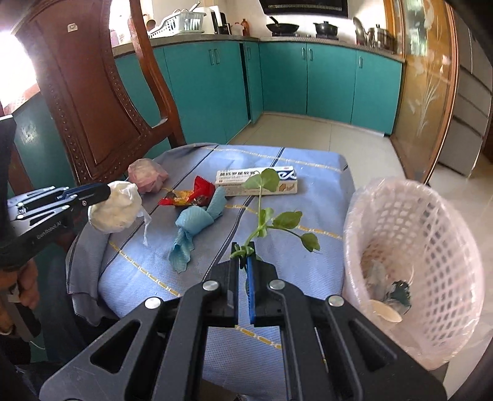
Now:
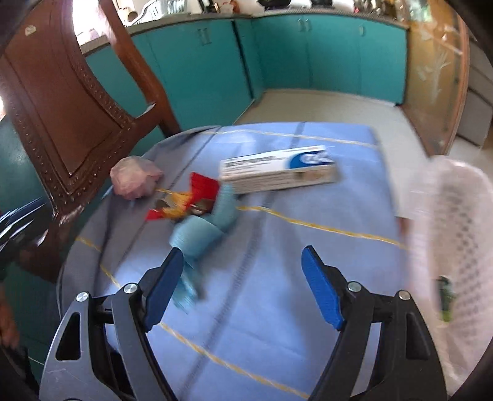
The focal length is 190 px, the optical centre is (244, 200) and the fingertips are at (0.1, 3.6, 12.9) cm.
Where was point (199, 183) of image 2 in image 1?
[200, 184]
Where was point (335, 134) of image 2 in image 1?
[309, 159]
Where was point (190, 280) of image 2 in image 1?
[187, 250]
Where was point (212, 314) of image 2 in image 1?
[198, 274]
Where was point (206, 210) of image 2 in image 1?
[203, 204]
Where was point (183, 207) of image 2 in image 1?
[187, 199]
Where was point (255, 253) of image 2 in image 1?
[234, 236]
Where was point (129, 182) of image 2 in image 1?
[144, 178]
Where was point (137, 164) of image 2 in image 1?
[151, 165]
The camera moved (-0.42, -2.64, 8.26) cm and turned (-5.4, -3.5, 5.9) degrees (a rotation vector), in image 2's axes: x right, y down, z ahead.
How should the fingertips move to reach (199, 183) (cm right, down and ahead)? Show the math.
Same point in image 1: (200, 184)
Lens distortion: small
With the camera's turn undone = (200, 184) rotated by (5.4, 3.5, -5.9) degrees = (209, 170)
Parallax in y = 170 - 183 = -13 px
Pixels from centre = 170 - 200 = -30 px
Depth = (focal length * move down - pixels from centre * move ahead) / parallax = (190 * (-2.64) - (-30) * 8.26) / (-13) = (-501.6 - (-247.8)) / (-13) = -253.8 / (-13) = 19.5 cm
Right of the camera = (x - centre x) * depth / focal length = (199 - 244) * 19.5 / 190 = -4.6 cm
Down from the camera = (y - centre y) * depth / focal length = (183 - 200) * 19.5 / 190 = -1.7 cm
From the fingertips = (right, down, depth) - fingertips = (-4.6, -1.7, 19.5) - (0.1, 3.6, 12.9) = (-4.7, -5.3, 6.6) cm
Between the fingers? no
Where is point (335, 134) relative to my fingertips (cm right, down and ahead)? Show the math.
Same point in image 1: (309, 159)
Lens distortion: too large to triangulate
Depth by eye ~ 26.7 cm
Right of the camera ~ 14.6 cm
Down from the camera ~ -10.6 cm
From the fingertips = (right, down, depth) - fingertips = (14.6, -10.6, 26.7) - (0.1, 3.6, 12.9) = (14.5, -14.2, 13.8) cm
Between the fingers? no
